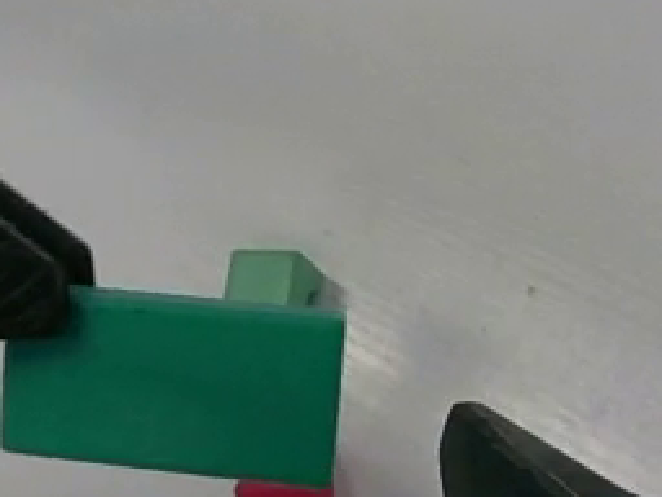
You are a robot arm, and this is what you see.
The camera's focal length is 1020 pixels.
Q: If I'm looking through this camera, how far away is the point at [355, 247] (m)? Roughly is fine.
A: 0.42 meters
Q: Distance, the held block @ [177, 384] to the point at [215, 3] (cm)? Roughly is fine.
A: 35 centimeters
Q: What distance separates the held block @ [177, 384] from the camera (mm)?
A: 176 millimeters
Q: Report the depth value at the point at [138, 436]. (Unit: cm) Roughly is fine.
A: 18 centimeters
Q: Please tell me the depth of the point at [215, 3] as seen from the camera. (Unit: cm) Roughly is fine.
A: 49 centimeters
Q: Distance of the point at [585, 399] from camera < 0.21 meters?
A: no
